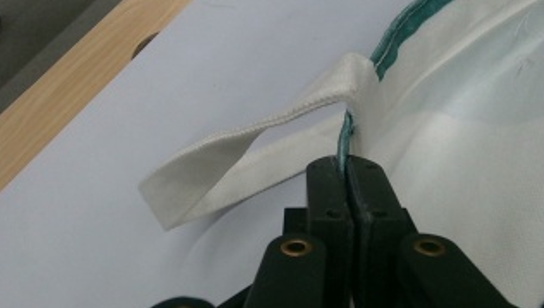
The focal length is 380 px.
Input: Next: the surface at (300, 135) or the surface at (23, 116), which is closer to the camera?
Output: the surface at (300, 135)
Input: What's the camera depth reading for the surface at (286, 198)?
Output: 20.7 cm
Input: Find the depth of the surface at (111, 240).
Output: 22.8 cm
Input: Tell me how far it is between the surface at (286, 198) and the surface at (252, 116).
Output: 6.2 cm
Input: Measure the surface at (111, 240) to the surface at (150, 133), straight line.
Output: 7.2 cm
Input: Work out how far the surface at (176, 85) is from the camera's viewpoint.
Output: 27.0 cm
